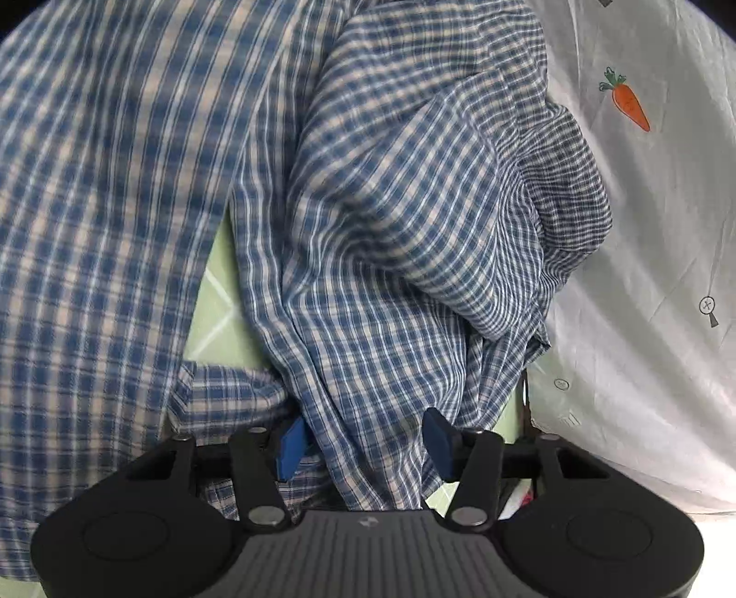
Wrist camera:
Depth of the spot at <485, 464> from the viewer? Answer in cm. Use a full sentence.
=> The distance between the lens and the spot at <485, 464> is 8.0 centimeters.
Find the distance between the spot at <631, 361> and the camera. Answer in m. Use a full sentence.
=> The estimated depth of the spot at <631, 361> from the camera is 0.421 meters.
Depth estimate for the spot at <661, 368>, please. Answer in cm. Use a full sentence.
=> Looking through the camera, the spot at <661, 368> is about 38.3 centimeters away.
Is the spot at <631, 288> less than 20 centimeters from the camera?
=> Nope.
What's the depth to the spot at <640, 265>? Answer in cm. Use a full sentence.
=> The distance from the camera to the spot at <640, 265> is 32.2 centimeters.
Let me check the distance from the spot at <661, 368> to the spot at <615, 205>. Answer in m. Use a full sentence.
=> Measured point to point, the spot at <661, 368> and the spot at <615, 205> are 0.274 meters apart.
